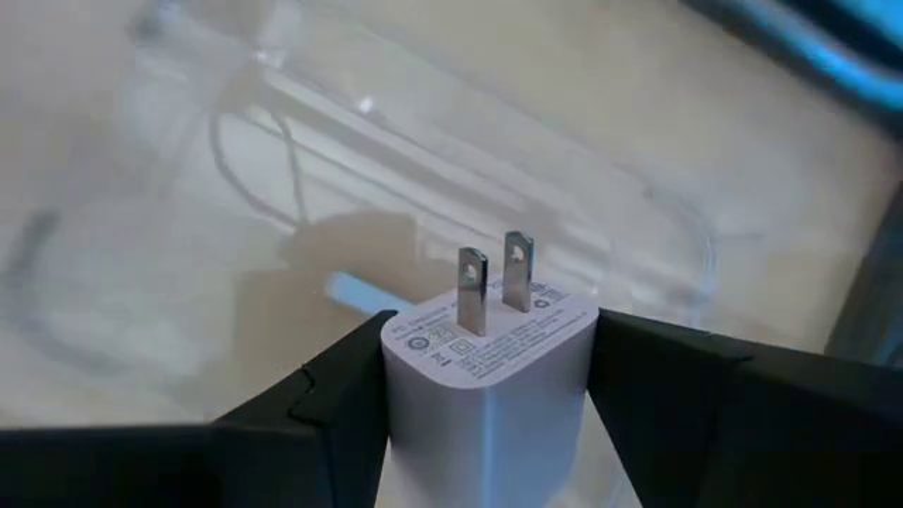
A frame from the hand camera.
what vertical direction in the picture gets the gripper closer to the prongs at (474,299), down or up?
A. up
B. down
Answer:
A
Considering only straight-line distance, is the pale charger block at (487,360) within 2 in of the gripper's fingertips?
A. No
B. Yes
Answer:
B
